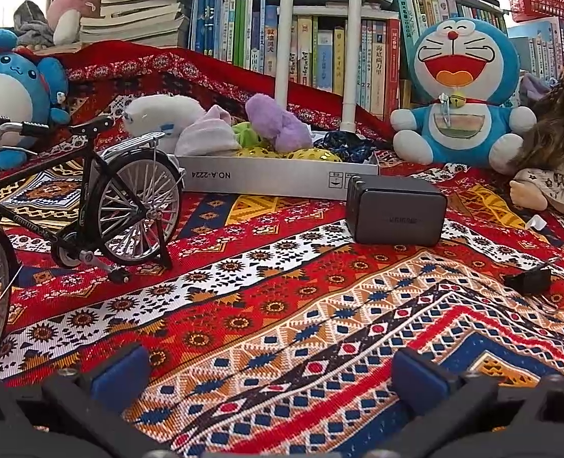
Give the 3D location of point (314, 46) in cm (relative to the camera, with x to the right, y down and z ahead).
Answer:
(5.7, -31.2, 59.4)

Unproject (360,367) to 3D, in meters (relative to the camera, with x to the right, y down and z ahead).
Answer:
(0.033, 0.058, 0.150)

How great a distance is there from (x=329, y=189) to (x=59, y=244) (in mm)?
228

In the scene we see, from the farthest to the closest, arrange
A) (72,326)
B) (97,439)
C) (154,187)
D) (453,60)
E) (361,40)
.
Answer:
(361,40) → (453,60) → (154,187) → (72,326) → (97,439)

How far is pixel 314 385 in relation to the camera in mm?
141

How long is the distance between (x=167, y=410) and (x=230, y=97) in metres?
0.551

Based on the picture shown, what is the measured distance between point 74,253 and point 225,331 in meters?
0.092

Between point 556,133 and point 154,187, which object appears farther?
point 556,133

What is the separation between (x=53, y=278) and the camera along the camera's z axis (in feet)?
0.673

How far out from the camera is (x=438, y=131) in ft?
1.643

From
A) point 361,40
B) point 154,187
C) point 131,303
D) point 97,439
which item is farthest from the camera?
point 361,40

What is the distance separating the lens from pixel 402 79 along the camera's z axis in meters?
0.572

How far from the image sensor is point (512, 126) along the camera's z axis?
17.24 inches

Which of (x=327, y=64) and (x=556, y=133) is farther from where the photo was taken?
(x=327, y=64)

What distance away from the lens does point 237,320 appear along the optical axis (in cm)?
17.9

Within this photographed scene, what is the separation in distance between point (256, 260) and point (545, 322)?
0.184 m

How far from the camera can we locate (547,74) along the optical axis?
0.524m

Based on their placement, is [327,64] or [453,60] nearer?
[453,60]

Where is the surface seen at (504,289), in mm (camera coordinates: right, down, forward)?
(144, 36, 212)

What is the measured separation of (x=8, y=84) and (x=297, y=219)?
522mm

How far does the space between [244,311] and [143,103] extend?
0.913ft

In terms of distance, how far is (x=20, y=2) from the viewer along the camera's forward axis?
0.585 m

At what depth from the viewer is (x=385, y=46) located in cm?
57.3
